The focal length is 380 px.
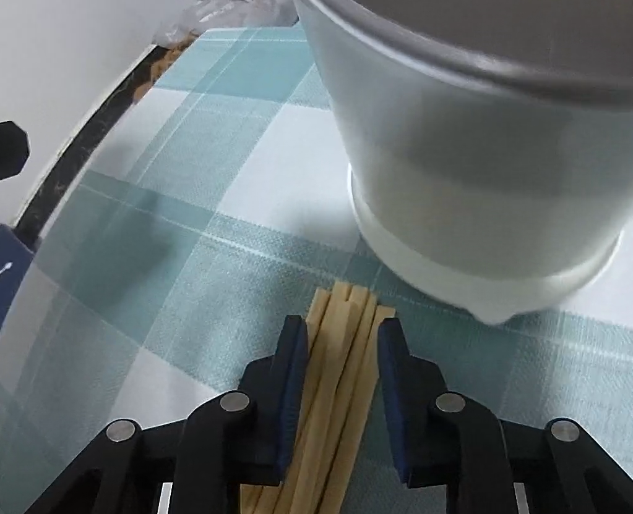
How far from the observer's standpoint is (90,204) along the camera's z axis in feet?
0.65

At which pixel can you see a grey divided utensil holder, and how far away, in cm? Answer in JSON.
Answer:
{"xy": [489, 98], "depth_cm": 4.6}

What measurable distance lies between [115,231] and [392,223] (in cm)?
14.9

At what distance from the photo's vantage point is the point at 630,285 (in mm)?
113

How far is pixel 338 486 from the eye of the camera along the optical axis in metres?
0.11

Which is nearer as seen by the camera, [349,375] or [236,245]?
[349,375]

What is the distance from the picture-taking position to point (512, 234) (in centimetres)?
7.8

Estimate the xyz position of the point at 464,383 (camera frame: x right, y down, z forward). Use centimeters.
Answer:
(4.9, 4.4, 11.8)

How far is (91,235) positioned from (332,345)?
0.490 feet

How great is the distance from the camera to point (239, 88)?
0.21m

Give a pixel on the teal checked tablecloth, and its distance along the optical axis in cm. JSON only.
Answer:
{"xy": [210, 147], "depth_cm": 19.5}

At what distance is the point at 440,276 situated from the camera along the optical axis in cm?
11.6

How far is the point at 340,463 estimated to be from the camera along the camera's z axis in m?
0.11

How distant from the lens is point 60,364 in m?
0.16

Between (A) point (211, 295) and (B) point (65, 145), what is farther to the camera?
(B) point (65, 145)

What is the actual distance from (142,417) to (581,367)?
17.1 cm

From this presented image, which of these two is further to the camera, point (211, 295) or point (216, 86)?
point (216, 86)

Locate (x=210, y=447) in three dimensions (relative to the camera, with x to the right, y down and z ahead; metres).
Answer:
(-0.021, 0.037, 0.065)

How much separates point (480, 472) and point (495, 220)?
0.170 ft
